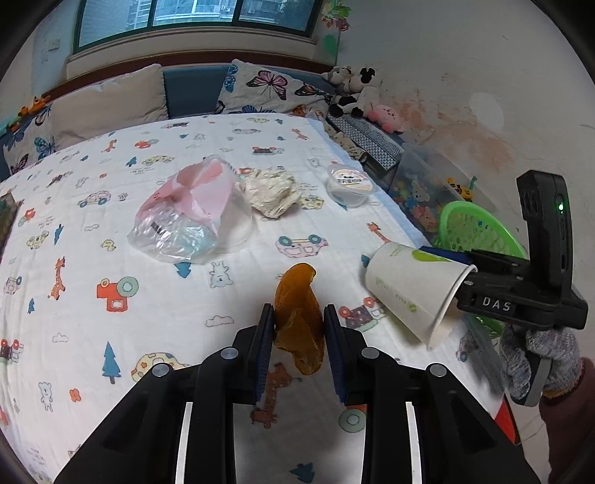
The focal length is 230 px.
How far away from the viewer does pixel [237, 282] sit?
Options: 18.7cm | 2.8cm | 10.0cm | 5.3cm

18.7cm

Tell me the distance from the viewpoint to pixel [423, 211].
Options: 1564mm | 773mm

773mm

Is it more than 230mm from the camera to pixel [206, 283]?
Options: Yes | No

No

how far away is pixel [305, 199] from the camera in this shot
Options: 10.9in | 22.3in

10.9in

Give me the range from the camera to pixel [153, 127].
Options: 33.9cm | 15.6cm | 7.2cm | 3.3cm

33.9cm

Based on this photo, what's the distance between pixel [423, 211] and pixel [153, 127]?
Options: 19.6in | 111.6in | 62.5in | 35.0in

35.0in

